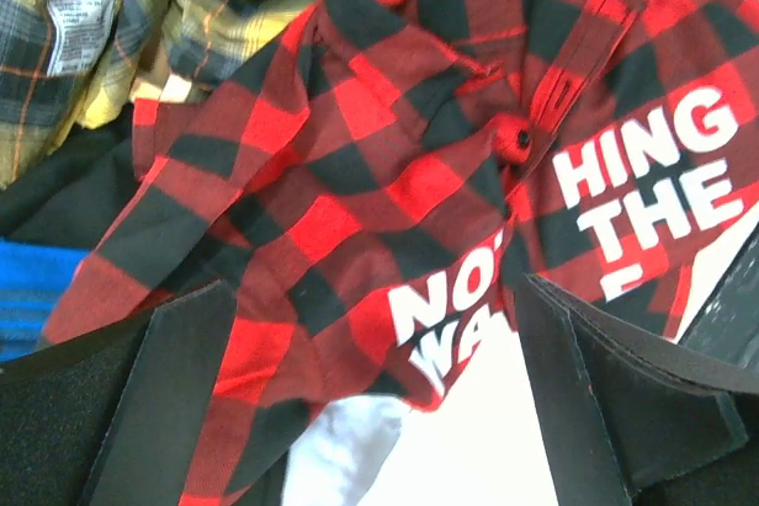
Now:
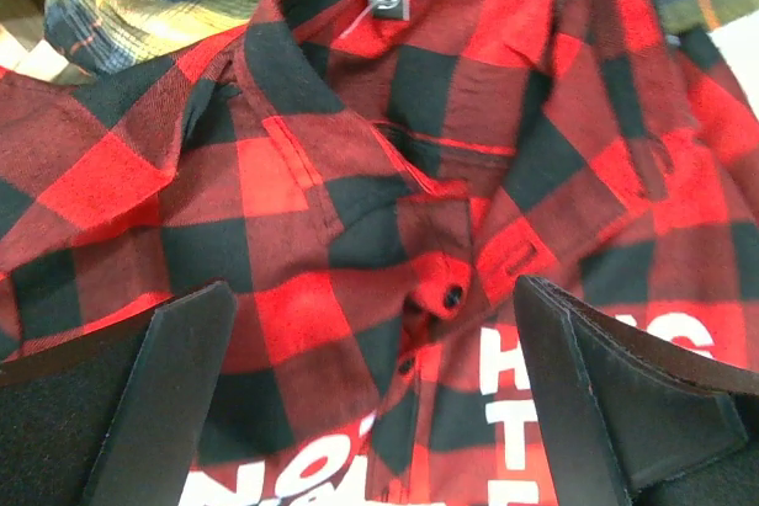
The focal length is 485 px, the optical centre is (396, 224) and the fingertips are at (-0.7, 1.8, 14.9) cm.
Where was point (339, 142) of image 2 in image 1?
[407, 56]
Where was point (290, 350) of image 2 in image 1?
[424, 210]
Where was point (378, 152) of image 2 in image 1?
[436, 52]
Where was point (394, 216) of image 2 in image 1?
[458, 105]
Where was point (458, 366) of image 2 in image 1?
[545, 195]
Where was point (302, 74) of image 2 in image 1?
[373, 9]
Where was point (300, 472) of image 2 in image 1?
[466, 282]
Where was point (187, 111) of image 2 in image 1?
[300, 69]
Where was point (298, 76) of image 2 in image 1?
[371, 11]
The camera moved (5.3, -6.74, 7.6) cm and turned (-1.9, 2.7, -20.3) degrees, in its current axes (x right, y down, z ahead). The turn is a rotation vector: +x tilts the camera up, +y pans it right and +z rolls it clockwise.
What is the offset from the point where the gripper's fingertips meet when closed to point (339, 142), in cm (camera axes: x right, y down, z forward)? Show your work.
Same point in image 1: (407, 56)
Lens distortion: small
Without the rotation = (407, 56) rotated by (1.9, -2.7, 20.3) degrees = (446, 49)
Shift in x = 446 - 339 = 107 px
Pixels from centre = 446 - 396 = 50 px
Depth = (focal length * move right - pixels from centre * move ahead) / shift = (485 * 5.3 - 50 * 7.6) / 107 = (2570.5 - 380) / 107 = 2190.5 / 107 = 20.5 cm
Right of the camera = (x - centre x) * depth / focal length = (339 - 396) * 20.5 / 485 = -2.4 cm
Down from the camera = (y - centre y) * depth / focal length = (142 - 224) * 20.5 / 485 = -3.5 cm
Offset = (right, down, depth) - fingertips = (-2.4, -3.5, 20.5) - (-0.7, 1.8, 14.9) = (-1.7, -5.3, 5.6) cm
Is that point where the fingertips would close? no
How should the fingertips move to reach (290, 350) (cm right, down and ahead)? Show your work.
Same point in image 1: (424, 210)
Lens distortion: small
Without the rotation = (424, 210) rotated by (1.9, -2.7, 20.3) degrees = (408, 201)
Shift in y = 201 - 350 = -149 px
Pixels from centre = 201 - 224 = -23 px
Depth = (focal length * move down - pixels from centre * move ahead) / shift = (485 * (-6.74) - (-23) * 7.6) / (-149) = (-3268.9 - (-174.8)) / (-149) = -3094.1 / (-149) = 20.8 cm
Right of the camera = (x - centre x) * depth / focal length = (290 - 396) * 20.8 / 485 = -4.5 cm
Down from the camera = (y - centre y) * depth / focal length = (350 - 224) * 20.8 / 485 = 5.4 cm
Offset = (right, down, depth) - fingertips = (-4.5, 5.4, 20.8) - (-0.7, 1.8, 14.9) = (-3.8, 3.6, 5.9) cm
Is that point where the fingertips would close? no
